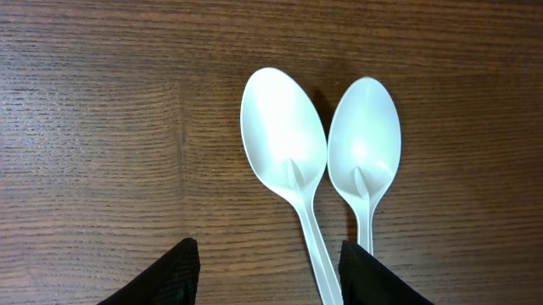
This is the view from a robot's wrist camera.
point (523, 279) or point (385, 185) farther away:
point (523, 279)
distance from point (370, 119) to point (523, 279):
144 millimetres
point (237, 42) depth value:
131 millimetres
